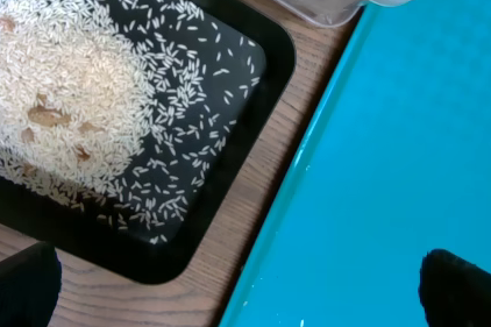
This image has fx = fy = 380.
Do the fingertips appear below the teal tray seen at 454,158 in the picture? yes
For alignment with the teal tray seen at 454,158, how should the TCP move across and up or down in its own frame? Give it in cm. right 17 and down 8
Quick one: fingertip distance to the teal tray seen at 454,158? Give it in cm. 27
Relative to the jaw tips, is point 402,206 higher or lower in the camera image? higher
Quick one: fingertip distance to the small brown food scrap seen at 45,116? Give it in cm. 21
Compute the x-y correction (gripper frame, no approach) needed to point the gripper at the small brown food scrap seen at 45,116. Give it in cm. left 13 and down 3
